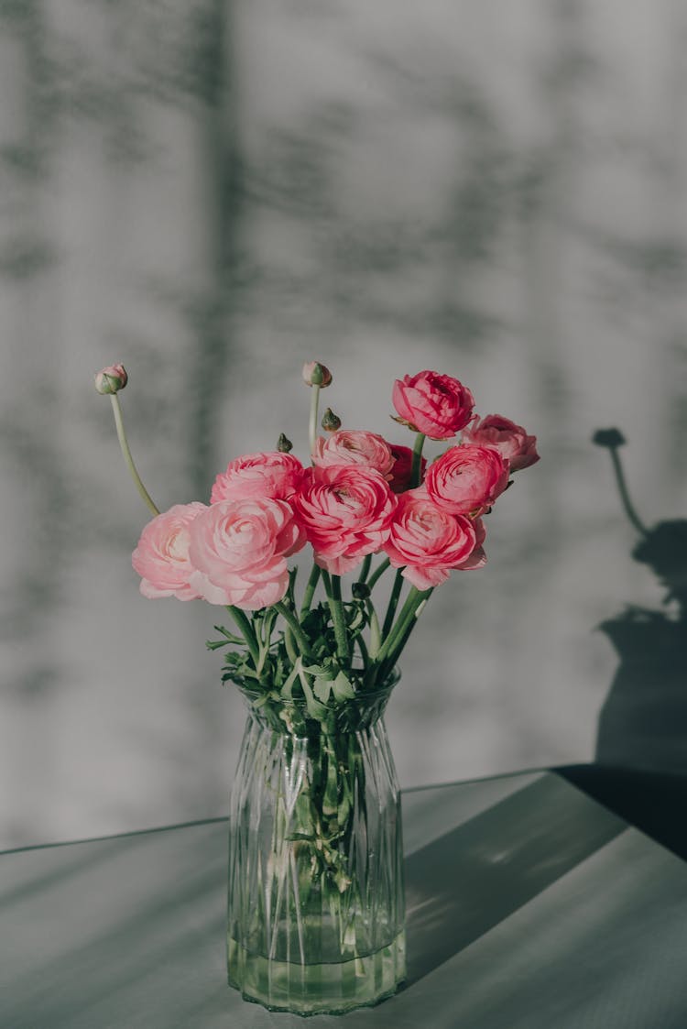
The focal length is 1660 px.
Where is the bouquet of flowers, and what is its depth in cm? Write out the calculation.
Position in the image: (327, 644)
Opposite edges: (281, 1004), (327, 371)
Apparent size = √((327 − 281)² + (1004 − 371)²) = 635 px
Actual size ≈ 39.3 cm
Distance from the camera = focal length × actual size / apparent size = 1660 × 39.3 / 635 = 102.7 cm
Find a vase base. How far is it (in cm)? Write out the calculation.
Position in the image: (318, 979)
Opposite edges: (229, 984), (404, 978)
Apparent size = √((404 − 229)² + (984 − 978)²) = 175 px
Actual size ≈ 11.3 cm
Distance from the camera = focal length × actual size / apparent size = 1660 × 11.3 / 175 = 107.2 cm
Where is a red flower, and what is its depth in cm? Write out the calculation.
Position in the image: (344, 513)
Opposite edges: (342, 574), (346, 465)
Apparent size = √((346 − 342)² + (574 − 465)²) = 109 px
Actual size ≈ 6.4 cm
Distance from the camera = focal length × actual size / apparent size = 1660 × 6.4 / 109 = 97.5 cm
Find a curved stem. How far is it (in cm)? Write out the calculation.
Position in the image: (128, 454)
Opposite edges: (110, 394), (153, 513)
Apparent size = √((153 − 110)² + (513 − 394)²) = 127 px
Actual size ≈ 7.9 cm
Distance from the camera = focal length × actual size / apparent size = 1660 × 7.9 / 127 = 103.3 cm
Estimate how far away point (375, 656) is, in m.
1.06
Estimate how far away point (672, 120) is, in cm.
139.7
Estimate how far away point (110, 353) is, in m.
1.27
